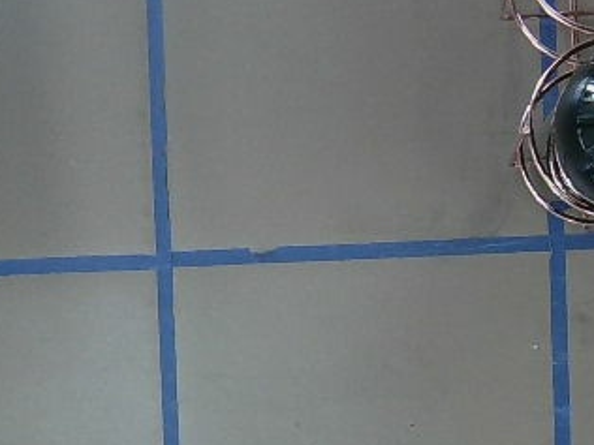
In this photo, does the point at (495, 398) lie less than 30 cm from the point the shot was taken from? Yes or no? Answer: No.
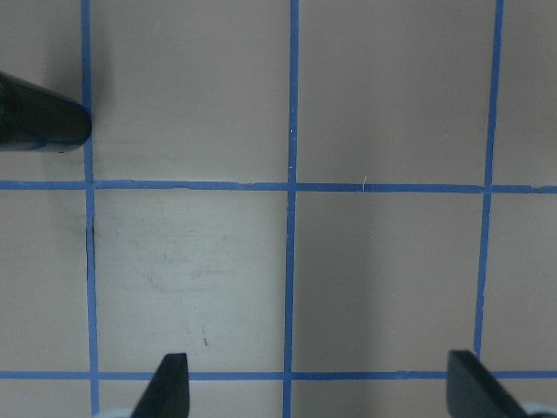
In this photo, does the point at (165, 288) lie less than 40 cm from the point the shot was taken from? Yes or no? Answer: No.
